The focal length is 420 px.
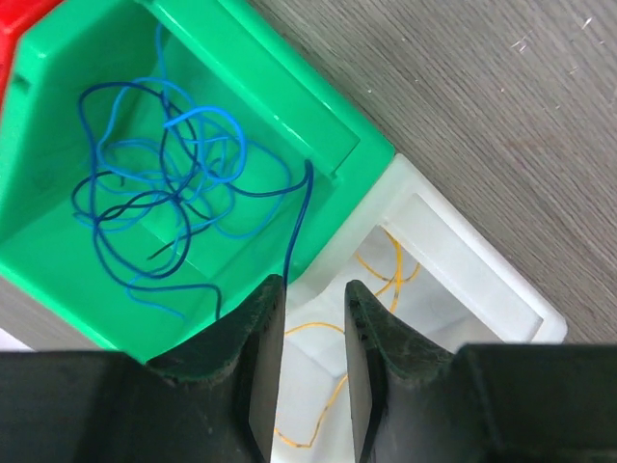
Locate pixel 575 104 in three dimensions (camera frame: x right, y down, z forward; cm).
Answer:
(11.0, -5.2, 16.7)

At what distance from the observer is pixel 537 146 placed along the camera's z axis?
18.0 centimetres

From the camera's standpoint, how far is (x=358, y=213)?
164mm

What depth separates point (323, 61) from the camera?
0.187 m

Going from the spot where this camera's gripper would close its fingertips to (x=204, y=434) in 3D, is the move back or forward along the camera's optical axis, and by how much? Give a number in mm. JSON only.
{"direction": "back", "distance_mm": 93}

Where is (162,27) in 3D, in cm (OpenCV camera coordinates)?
(-6.2, -8.7, 17.9)

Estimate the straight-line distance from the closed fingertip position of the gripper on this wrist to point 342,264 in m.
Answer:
0.019

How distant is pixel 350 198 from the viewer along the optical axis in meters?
0.163

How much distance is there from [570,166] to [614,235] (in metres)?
0.045

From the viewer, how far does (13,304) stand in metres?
0.402

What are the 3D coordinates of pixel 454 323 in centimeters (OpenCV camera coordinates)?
(8.8, 5.6, 24.8)

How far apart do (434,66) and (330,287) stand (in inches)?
5.67

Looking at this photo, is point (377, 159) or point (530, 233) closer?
point (377, 159)

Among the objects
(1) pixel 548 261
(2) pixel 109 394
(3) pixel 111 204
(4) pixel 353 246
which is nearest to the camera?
(2) pixel 109 394

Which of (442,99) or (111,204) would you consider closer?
(442,99)

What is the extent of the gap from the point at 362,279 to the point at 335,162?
0.107 m

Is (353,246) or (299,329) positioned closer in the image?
(353,246)

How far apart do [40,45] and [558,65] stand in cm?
18.7

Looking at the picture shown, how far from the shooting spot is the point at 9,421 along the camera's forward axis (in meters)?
0.032

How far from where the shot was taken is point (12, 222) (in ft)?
0.687

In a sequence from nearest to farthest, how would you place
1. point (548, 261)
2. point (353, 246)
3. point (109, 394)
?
point (109, 394), point (353, 246), point (548, 261)

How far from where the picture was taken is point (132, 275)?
255mm

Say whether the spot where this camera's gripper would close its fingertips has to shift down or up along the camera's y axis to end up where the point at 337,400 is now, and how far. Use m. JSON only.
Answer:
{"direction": "down", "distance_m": 0.100}

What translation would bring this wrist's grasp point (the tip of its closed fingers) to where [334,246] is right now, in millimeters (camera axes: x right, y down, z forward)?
(8, -13, 12)

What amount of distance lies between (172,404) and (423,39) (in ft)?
0.560

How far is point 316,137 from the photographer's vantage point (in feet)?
0.533

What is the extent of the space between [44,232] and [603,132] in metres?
0.281
